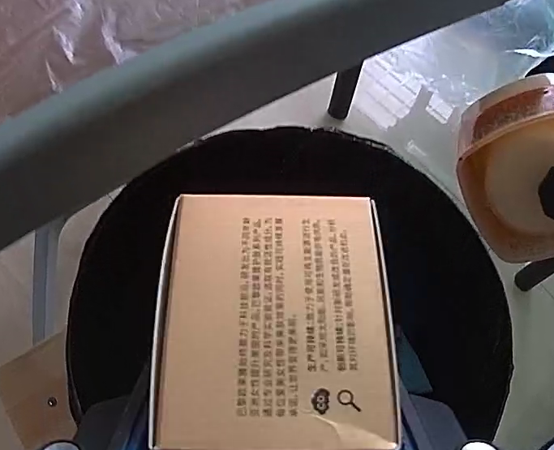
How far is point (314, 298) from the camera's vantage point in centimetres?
9.5

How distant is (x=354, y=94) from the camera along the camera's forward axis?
117.1 cm

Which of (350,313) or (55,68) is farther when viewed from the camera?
(55,68)

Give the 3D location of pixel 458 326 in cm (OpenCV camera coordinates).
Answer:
(10.9, 6.0, 28.1)

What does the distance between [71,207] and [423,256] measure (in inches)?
8.59

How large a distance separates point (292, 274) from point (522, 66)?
449mm

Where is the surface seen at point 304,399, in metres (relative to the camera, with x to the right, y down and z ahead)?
(0.005, 0.031, 0.084)

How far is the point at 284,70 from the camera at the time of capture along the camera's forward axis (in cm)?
15.7

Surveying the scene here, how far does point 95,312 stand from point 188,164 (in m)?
0.094

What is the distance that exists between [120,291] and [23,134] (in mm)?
153

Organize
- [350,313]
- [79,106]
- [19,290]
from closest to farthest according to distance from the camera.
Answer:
[350,313] < [79,106] < [19,290]

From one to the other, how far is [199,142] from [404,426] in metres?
0.211

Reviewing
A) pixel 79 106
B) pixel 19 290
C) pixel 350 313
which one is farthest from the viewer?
pixel 19 290

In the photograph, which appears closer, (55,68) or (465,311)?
(55,68)

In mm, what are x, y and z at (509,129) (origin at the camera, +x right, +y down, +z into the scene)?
(61, -26, 120)

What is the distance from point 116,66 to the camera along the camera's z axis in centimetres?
12.4

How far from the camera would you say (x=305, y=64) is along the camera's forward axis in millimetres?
161

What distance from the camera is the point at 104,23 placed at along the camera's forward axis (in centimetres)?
15.4

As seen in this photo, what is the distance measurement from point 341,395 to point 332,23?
116mm

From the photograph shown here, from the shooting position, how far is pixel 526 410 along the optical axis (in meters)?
0.851

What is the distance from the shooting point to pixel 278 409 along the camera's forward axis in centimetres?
8.3

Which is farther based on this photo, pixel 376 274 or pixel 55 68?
pixel 55 68

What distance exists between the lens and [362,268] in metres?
0.100
